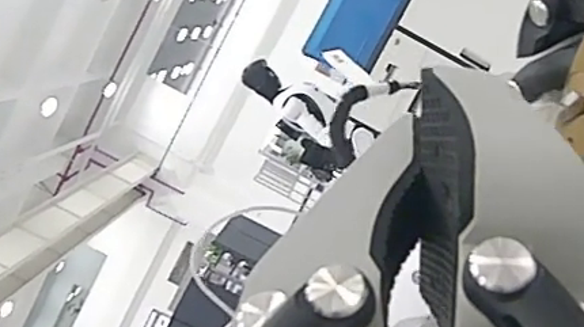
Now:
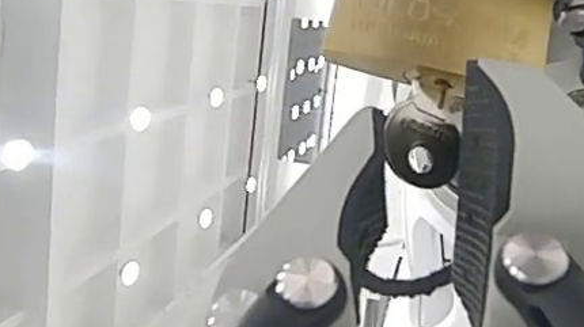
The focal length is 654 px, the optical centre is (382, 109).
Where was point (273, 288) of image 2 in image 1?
moved
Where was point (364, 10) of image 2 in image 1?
moved
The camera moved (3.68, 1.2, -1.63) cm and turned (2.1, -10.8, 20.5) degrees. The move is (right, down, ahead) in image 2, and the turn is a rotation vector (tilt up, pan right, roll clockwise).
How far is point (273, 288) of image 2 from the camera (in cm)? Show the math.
Match in image 1: it moved, so can't triangulate
Depth ≈ 10.1 cm
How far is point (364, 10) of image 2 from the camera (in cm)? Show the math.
Match in image 1: it moved, so can't triangulate
Depth ≈ 18.0 cm
